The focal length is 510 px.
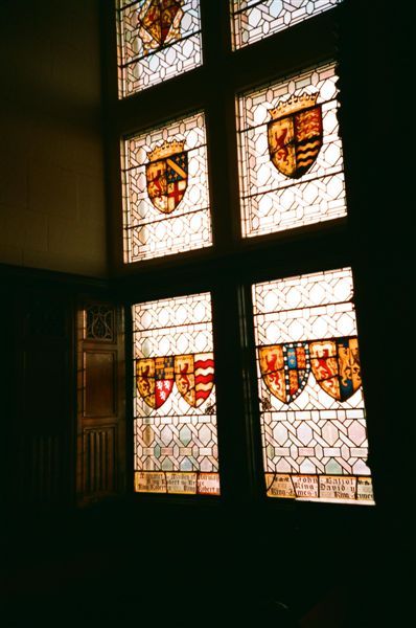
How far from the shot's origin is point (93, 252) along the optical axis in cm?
515

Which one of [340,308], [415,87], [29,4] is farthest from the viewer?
[29,4]

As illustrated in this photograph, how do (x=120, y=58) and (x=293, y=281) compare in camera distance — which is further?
(x=120, y=58)

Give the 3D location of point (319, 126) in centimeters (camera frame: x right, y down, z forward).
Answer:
(93, -157, 424)

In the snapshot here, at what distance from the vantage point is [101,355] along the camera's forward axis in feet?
16.0

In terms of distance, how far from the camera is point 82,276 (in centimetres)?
480

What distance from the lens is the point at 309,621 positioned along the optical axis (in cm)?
203

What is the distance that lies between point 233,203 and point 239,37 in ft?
5.38

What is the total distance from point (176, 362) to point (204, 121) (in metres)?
2.33

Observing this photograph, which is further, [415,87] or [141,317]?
[141,317]

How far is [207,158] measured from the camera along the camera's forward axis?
4746 mm

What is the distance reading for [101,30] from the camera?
5.63 metres

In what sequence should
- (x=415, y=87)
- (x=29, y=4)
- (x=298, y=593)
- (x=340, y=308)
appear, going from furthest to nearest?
(x=29, y=4) > (x=340, y=308) > (x=298, y=593) > (x=415, y=87)

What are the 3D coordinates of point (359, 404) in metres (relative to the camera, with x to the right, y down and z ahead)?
(1.12, 0.67, 3.76)

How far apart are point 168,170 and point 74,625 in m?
3.91

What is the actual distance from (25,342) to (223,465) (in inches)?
78.7

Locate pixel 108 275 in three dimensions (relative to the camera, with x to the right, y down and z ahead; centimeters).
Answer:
(-103, -39, 523)

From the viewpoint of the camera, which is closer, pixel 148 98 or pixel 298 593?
pixel 298 593

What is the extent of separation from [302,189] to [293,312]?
1038 mm

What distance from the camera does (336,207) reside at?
13.3 ft

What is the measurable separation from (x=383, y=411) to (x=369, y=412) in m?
0.03

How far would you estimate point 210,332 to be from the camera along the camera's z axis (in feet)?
15.1

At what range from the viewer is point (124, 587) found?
11.9ft
